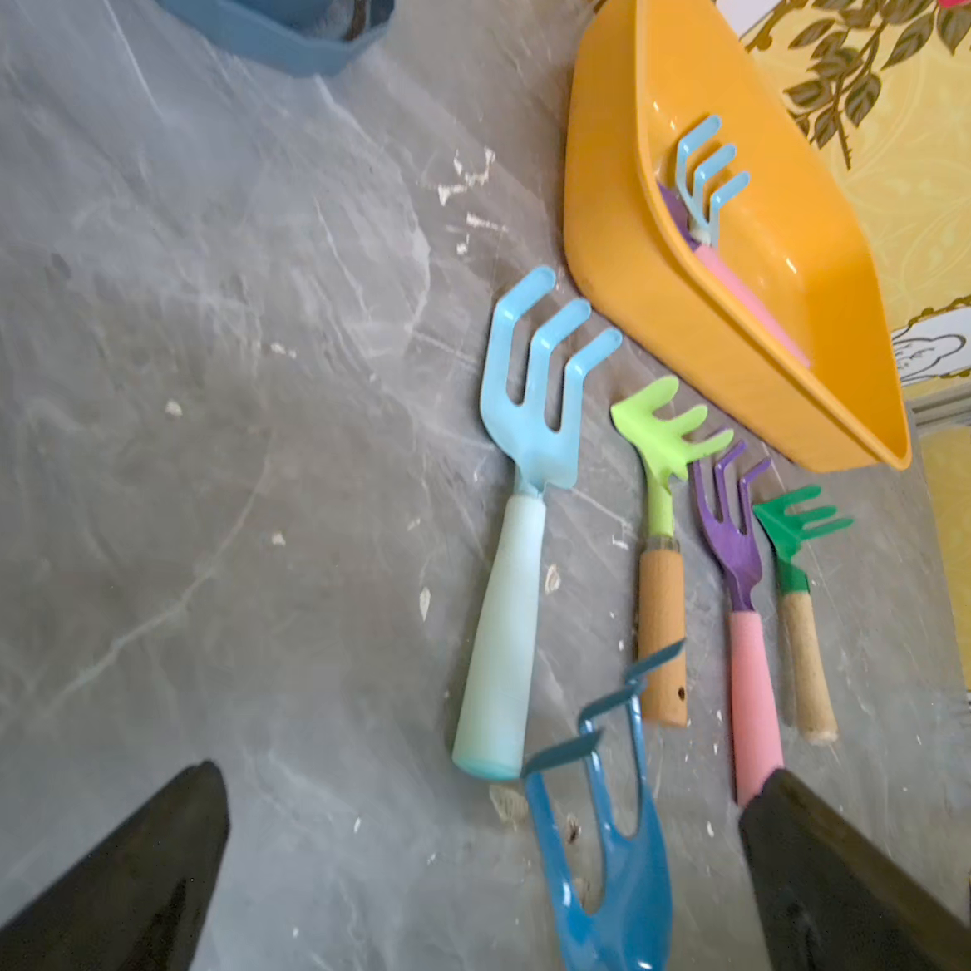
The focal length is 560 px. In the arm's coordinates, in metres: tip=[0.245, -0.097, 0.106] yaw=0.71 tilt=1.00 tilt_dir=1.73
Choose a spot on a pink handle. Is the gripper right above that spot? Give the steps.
Pink handle: at (757, 736)
Spot straight below the gripper: (268, 752)
Gap right in the image ≈ 0.265 m
Gap up in the image ≈ -0.008 m, ignoring height (the point only appears above the landing spot because of the viewpoint)
Image right, in the arm's axes = (cos(yaw), sin(yaw)) = (cos(0.71), sin(0.71)) = (0.758, 0.652)
Image up, in the arm's axes = (-sin(yaw), cos(yaw)) = (-0.652, 0.758)
Move = gap right × image right + gap up × image up = 0.265 × (0.758, 0.652) + (-0.008) × (-0.652, 0.758) = (0.206, 0.167) m
Goal = tip + move = (0.245, -0.097) + (0.206, 0.167) = (0.451, 0.070) m
Length of the move = √(0.206² + 0.167²) = 0.265 m
Lined up (within 0.02 m)? 0.265 ≥ 0.02, so no
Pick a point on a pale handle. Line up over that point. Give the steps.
Pale handle: at (813, 704)
Spot straight below the gripper: (268, 752)
Gap right in the image ≈ 0.331 m
Gap up in the image ≈ 0.007 m
Image right, in the arm's axes = (cos(yaw), sin(yaw)) = (cos(0.71), sin(0.71)) = (0.758, 0.652)
Image up, in the arm's axes = (-sin(yaw), cos(yaw)) = (-0.652, 0.758)
Move = gap right × image right + gap up × image up = 0.331 × (0.758, 0.652) + 0.007 × (-0.652, 0.758) = (0.246, 0.221) m
Goal = tip + move = (0.245, -0.097) + (0.246, 0.221) = (0.491, 0.124) m
Length of the move = √(0.246² + 0.221²) = 0.331 m
Lined up to begin with (within 0.02 m)? 0.331 ≥ 0.02, so no
